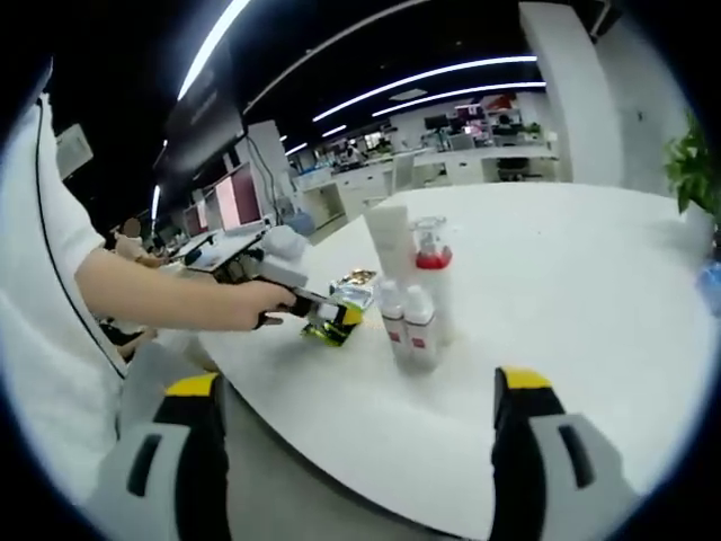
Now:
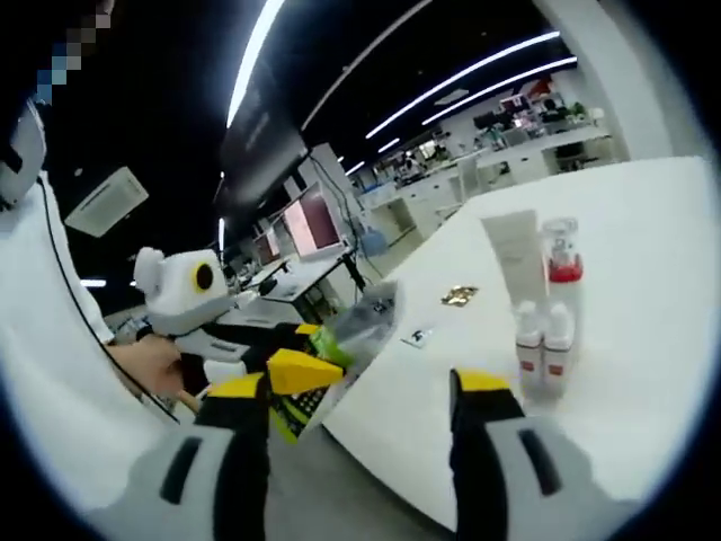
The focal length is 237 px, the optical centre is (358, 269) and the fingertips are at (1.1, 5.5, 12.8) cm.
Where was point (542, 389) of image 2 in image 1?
[410, 360]
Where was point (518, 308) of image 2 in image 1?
[381, 285]
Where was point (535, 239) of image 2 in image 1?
[405, 230]
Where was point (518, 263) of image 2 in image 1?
[391, 249]
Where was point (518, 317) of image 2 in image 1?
[381, 292]
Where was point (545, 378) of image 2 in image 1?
[412, 350]
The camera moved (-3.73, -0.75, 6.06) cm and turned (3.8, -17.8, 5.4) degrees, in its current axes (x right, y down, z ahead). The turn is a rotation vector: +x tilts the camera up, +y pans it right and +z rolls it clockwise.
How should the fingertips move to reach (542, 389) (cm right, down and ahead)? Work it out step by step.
In image 1: (410, 360)
Lens distortion: too large to triangulate
Estimated depth ~ 16.8 cm
Right of the camera ~ 19.5 cm
Down from the camera ~ 12.7 cm
Offset = (right, down, depth) - fingertips = (19.5, 12.7, 16.8) - (1.1, 5.5, 12.8) = (18.4, 7.2, 4.0) cm
Would closing now pinch that exact spot? no
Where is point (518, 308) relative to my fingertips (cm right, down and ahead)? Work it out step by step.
In image 1: (381, 285)
Lens distortion: too large to triangulate
Estimated depth ~ 17.2 cm
Right of the camera ~ 14.2 cm
Down from the camera ~ 3.4 cm
Offset = (right, down, depth) - fingertips = (14.2, 3.4, 17.2) - (1.1, 5.5, 12.8) = (13.1, -2.1, 4.4) cm
Would closing now pinch that exact spot? no
